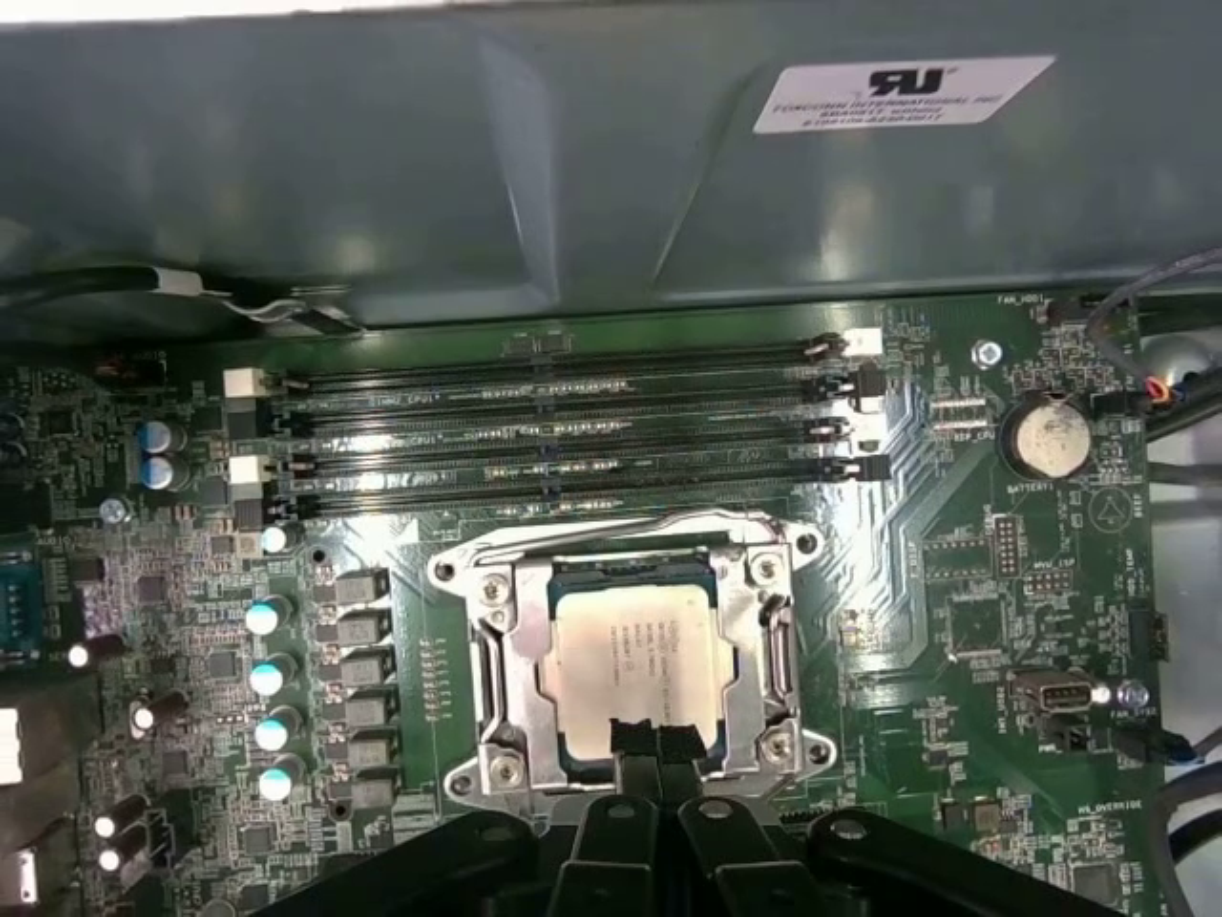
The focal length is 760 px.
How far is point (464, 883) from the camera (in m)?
0.10
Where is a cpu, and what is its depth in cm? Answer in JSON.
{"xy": [631, 646], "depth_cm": 19.2}
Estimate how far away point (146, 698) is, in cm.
19.2
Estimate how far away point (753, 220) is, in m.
0.13
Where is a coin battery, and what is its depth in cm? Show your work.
Pixel: (1049, 434)
Endpoints: (999, 437), (1091, 437)
Span in pixels = 1091 - 999 = 92 px
Actual span: about 2.3 cm
Distance = focal length * actual span / span in pixels = 760 * 2.3 / 92 = 19.0 cm
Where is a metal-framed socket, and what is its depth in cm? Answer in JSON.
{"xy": [501, 661], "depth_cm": 19.3}
